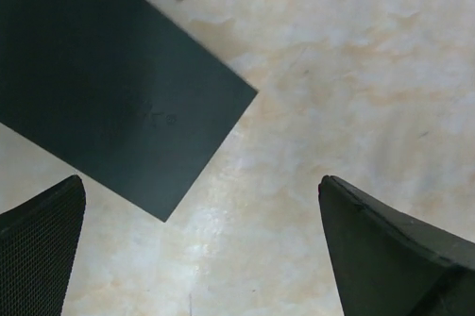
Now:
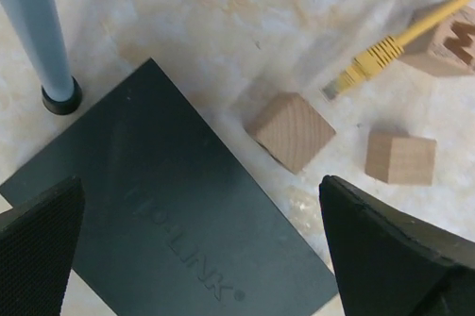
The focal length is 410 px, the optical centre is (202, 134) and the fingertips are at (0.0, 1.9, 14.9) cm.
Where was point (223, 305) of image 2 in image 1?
[158, 130]
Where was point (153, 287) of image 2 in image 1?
[92, 129]
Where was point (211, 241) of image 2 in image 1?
[133, 74]
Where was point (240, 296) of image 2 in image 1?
[172, 119]
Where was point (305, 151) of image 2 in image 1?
out of view
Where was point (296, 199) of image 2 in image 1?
[202, 29]
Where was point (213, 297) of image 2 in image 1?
[148, 125]
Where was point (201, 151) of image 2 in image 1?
[109, 1]
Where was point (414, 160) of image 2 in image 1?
out of view
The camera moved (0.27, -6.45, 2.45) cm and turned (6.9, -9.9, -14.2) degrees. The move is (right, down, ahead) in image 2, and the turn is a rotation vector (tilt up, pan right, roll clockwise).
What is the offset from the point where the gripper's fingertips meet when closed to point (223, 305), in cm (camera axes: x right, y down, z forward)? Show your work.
Same point in image 1: (158, 130)
Lens distortion: small
Without the rotation = (158, 130) rotated by (-6.9, 9.9, 14.2) degrees = (225, 177)
Shift in y = 177 − 305 = -128 px
Pixels from centre = 177 − 134 = 43 px
Depth = (focal length × move down − pixels from centre × move ahead) ÷ shift = (410 × (-6.45) − 43 × 2.45) ÷ (-128) = (-2644.5 − 105.35) ÷ (-128) = -2749.85 ÷ (-128) = 21.5 cm
Right of the camera = (x − centre x) × depth ÷ focal length = (223 − 202) × 21.5 ÷ 410 = 1.1 cm
Down from the camera = (y − centre y) × depth ÷ focal length = (305 − 134) × 21.5 ÷ 410 = 9.0 cm
Offset = (right, down, depth) − fingertips = (1.1, 9.0, 21.5) − (0.0, 1.9, 14.9) = (1.1, 7.1, 6.6) cm
Between the fingers? no
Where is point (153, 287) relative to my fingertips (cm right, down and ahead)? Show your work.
Same point in image 1: (92, 129)
Lens distortion: small
Without the rotation = (92, 129) rotated by (-6.9, 9.9, 14.2) degrees = (163, 160)
Shift in y = 160 − 287 = -127 px
Pixels from centre = 160 − 134 = 26 px
Depth = (focal length × move down − pixels from centre × move ahead) ÷ shift = (410 × (-6.45) − 26 × 2.45) ÷ (-127) = (-2644.5 − 63.7) ÷ (-127) = -2708.2 ÷ (-127) = 21.3 cm
Right of the camera = (x − centre x) × depth ÷ focal length = (153 − 202) × 21.3 ÷ 410 = -2.5 cm
Down from the camera = (y − centre y) × depth ÷ focal length = (287 − 134) × 21.3 ÷ 410 = 7.9 cm
Offset = (right, down, depth) − fingertips = (-2.5, 7.9, 21.3) − (0.0, 1.9, 14.9) = (-2.5, 6.0, 6.4) cm
Between the fingers? no
